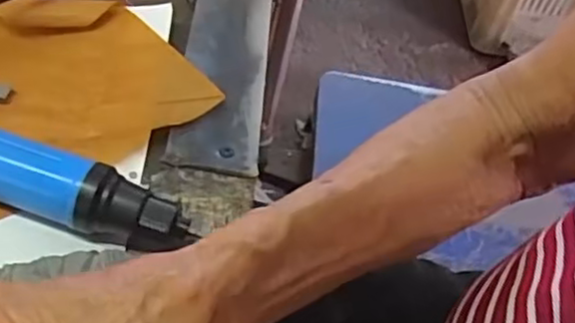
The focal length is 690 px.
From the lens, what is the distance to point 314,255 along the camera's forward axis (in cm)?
27.2

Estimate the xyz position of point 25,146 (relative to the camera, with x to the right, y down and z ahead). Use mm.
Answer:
(-127, -7, 319)

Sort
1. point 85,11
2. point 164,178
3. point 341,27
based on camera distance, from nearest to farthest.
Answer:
point 164,178 → point 85,11 → point 341,27

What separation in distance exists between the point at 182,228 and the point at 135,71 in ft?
0.413

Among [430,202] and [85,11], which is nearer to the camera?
[430,202]

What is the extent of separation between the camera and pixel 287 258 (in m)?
0.259

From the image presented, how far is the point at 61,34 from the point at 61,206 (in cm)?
15.3

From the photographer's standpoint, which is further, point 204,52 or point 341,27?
point 341,27

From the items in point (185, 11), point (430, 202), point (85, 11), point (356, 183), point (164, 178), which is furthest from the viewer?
point (185, 11)

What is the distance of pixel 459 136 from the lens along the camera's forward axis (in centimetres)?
32.8

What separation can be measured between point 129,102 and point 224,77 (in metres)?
0.063

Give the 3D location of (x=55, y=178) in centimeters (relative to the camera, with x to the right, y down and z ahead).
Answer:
(-11.0, 0.9, 31.7)

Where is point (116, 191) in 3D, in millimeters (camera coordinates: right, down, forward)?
(-80, 15, 317)

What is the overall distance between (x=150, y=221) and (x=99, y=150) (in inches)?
2.76

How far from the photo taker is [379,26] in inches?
65.67

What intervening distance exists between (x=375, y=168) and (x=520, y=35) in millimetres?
1434

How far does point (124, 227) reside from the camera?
0.319 metres

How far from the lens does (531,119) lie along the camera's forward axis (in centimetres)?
32.3

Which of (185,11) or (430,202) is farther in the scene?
(185,11)

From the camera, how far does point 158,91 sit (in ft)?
1.281

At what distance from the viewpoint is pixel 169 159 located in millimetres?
369

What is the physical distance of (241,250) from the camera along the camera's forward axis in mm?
237

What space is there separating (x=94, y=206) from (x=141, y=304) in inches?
4.79
